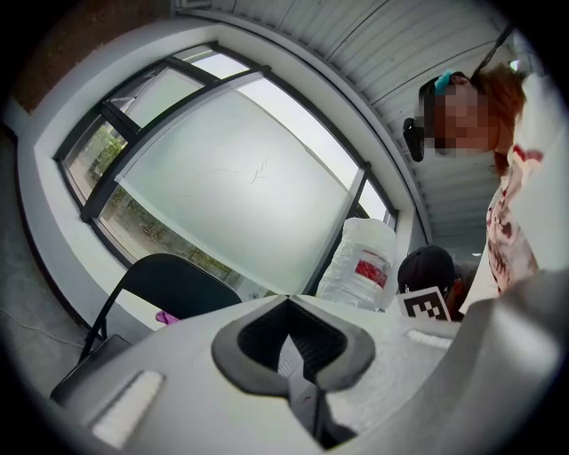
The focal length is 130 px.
How far away does the spot at <378, 119> sit from the point where this was shot in centimetres? -> Roughly 101.0cm
Please estimate how far the spot at <378, 119> lies from the spot at <344, 218>. Answer in centimetres. -> Roughly 115.2cm
how much deeper in the frame is the spot at <274, 180> than the spot at <215, 259>
Answer in centimetres. -> Roughly 17.5cm
Out of the spot at <346, 264> and the spot at <307, 289>, which one is the farther away? -> The spot at <307, 289>
Please tell me the depth of the spot at <309, 161> as seen from the camera. Answer in centimetres. -> Roughly 111.6cm
